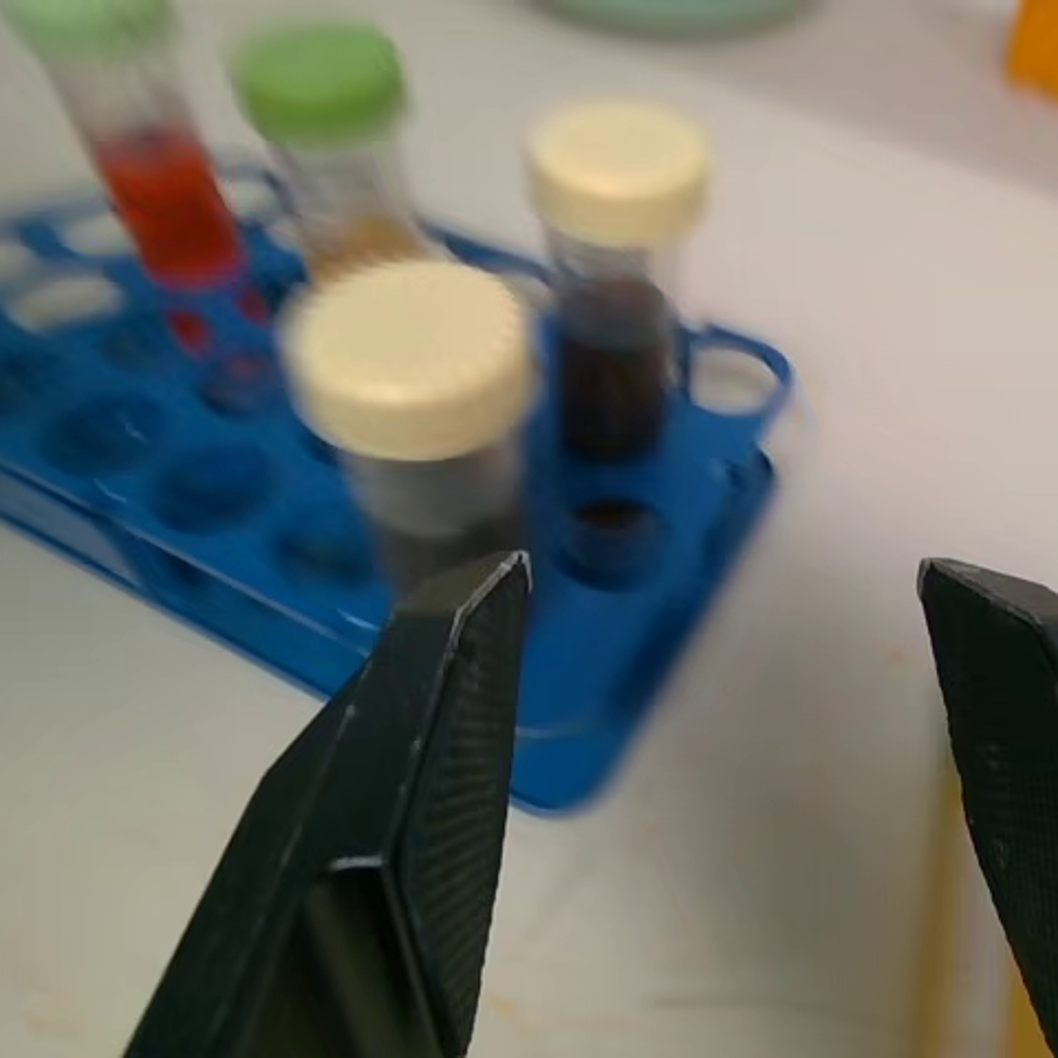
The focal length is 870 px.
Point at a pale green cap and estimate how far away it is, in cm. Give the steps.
Location: (314, 82)
Edges: (240, 94), (401, 71)
Apparent size = sqrt((401 - 240)**2 + (94 - 71)**2) = 163 px
Actual size ~ 3.3 cm
Depth = focal length * actual size / apparent size = 870 * 3.3 / 163 = 17.6 cm
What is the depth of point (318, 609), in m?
0.18
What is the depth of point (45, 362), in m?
0.23
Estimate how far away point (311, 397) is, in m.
0.12
